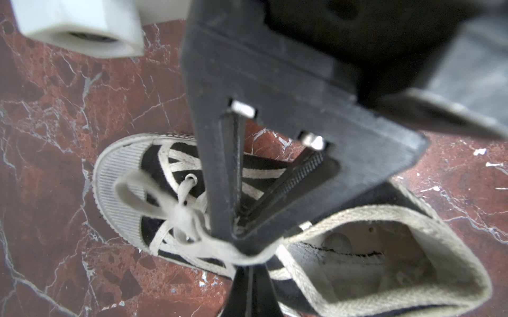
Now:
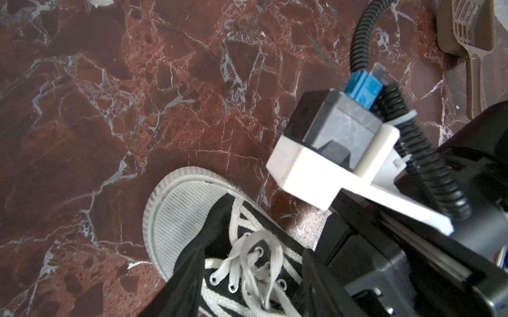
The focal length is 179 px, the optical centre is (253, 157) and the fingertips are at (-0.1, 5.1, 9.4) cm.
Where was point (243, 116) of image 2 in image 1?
[153, 52]
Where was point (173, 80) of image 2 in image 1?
[72, 67]
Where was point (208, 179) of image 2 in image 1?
[126, 143]
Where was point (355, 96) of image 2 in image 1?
out of view
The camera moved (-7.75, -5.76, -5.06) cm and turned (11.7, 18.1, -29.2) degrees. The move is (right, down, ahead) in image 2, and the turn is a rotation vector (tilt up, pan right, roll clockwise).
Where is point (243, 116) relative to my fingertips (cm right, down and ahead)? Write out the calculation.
Same point in image 1: (153, 52)
Lens distortion: small
With the camera's turn undone = (153, 52) rotated by (-11.7, -18.1, 29.2) degrees = (150, 31)
Shift in x = 150 - 243 = -93 px
Pixels from centre = 150 - 253 = -103 px
Depth = (focal length * move right - pixels from centre * move ahead) / shift = (179 * (-7.75) - (-103) * (-5.06)) / (-93) = (-1387.25 - 521.18) / (-93) = -1908.43 / (-93) = 20.5 cm
Right of the camera ~ -1.1 cm
Down from the camera ~ -4.5 cm
From the fingertips = (right, down, depth) - fingertips = (-1.1, -4.5, 20.5) - (-0.1, 5.1, 9.4) = (-1.0, -9.6, 11.1) cm
Between the fingers? no
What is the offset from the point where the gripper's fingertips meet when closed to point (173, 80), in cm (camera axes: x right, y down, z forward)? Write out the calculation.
Same point in image 1: (72, 67)
Lens distortion: small
With the camera's turn undone = (72, 67) rotated by (-11.7, -18.1, 29.2) degrees = (44, -24)
Shift in x = 44 - 173 = -129 px
Pixels from centre = 44 - 253 = -209 px
Depth = (focal length * move right - pixels from centre * move ahead) / shift = (179 * (-7.75) - (-209) * (-5.06)) / (-129) = (-1387.25 - 1057.54) / (-129) = -2444.79 / (-129) = 19.0 cm
Right of the camera ~ -8.4 cm
Down from the camera ~ -7.7 cm
From the fingertips = (right, down, depth) - fingertips = (-8.4, -7.7, 19.0) - (-0.1, 5.1, 9.4) = (-8.3, -12.8, 9.6) cm
Between the fingers? no
